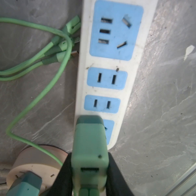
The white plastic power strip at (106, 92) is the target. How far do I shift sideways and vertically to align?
Correction is 0.6 inches to the right and 1.9 inches up.
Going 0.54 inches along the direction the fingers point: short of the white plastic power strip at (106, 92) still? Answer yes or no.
Yes
